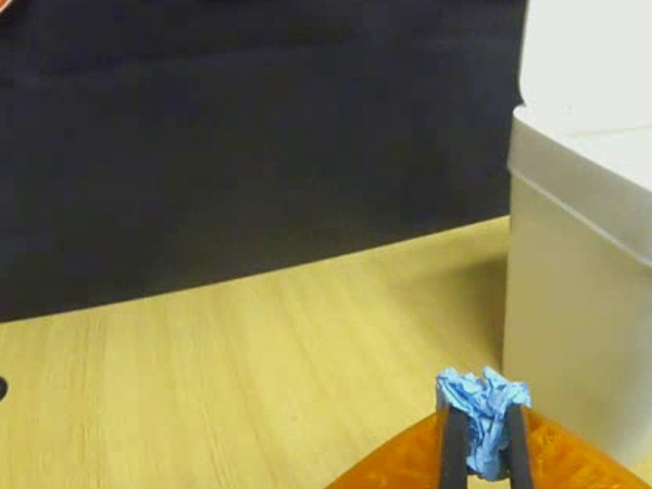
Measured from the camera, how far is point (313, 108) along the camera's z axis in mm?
466

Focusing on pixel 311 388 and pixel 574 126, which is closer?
pixel 574 126

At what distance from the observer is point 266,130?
1.527ft

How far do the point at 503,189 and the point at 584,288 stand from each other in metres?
0.366

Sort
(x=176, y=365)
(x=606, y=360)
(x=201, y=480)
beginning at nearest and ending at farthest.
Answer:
(x=606, y=360) → (x=201, y=480) → (x=176, y=365)

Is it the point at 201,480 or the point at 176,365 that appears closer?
the point at 201,480

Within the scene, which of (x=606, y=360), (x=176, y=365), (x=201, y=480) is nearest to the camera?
(x=606, y=360)

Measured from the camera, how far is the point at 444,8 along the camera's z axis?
0.433 metres

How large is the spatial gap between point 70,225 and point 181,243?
0.124 m

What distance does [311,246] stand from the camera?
0.573 metres

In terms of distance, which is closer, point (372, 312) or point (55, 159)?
point (55, 159)

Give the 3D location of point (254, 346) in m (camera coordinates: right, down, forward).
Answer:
(-0.079, 0.119, 0.509)

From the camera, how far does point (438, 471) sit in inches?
3.69

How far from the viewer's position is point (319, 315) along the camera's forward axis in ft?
1.779

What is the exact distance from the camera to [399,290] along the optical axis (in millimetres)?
567

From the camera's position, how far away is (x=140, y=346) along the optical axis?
1.692ft

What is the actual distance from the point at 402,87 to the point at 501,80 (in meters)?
0.124

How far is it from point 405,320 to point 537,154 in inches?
11.75

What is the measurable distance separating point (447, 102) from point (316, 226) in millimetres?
211

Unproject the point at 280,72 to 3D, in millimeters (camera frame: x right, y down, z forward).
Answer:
(-49, -174, 433)

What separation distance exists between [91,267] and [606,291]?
49.0 cm

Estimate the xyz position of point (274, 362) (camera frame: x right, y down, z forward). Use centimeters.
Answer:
(-5.6, 13.2, 48.9)

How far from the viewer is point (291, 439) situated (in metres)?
0.405
